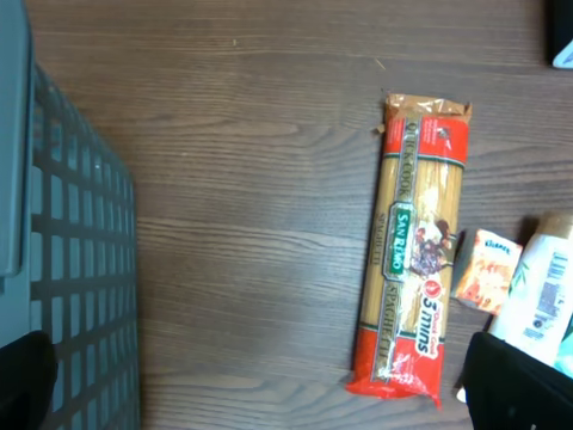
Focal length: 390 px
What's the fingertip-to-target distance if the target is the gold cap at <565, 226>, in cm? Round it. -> 41
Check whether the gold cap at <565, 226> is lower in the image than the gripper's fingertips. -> no
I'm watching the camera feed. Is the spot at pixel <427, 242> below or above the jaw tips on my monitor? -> above
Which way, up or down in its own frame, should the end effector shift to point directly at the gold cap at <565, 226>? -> down
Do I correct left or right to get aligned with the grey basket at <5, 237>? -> left
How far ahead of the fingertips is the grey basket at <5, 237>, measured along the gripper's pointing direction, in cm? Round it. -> 7
